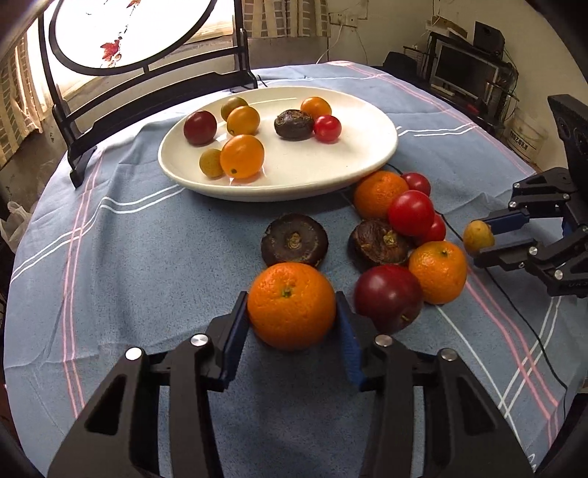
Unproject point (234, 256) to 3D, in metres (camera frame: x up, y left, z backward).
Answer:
(-0.010, 0.038, -0.149)

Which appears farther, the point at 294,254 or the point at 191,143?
the point at 191,143

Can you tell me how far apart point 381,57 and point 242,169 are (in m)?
1.479

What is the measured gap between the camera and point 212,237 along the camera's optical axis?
0.518 feet

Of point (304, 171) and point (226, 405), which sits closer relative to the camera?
point (226, 405)

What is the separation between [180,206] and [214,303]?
9.9 centimetres

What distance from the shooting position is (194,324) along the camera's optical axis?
11.9 centimetres

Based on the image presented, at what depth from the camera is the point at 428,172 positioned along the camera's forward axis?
20.8cm

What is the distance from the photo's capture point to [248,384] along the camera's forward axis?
10.0cm

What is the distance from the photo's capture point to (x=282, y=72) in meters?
0.472

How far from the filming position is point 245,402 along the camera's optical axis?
0.094 metres

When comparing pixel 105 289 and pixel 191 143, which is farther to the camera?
pixel 191 143

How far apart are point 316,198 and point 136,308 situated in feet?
0.525

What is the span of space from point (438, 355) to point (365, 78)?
0.622m

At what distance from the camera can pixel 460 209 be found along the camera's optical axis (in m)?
0.176

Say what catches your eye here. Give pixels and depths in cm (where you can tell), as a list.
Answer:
- little red tomato (327,128): 20.7 cm
- white plate (371,154)
- blue tablecloth (146,265): 14.4 cm
- dark wrinkly fruit (294,124): 21.5 cm
- dark red plum (388,298): 9.9 cm

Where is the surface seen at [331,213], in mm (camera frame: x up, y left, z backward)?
(22, -32, -172)

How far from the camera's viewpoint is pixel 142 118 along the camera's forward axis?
0.927ft
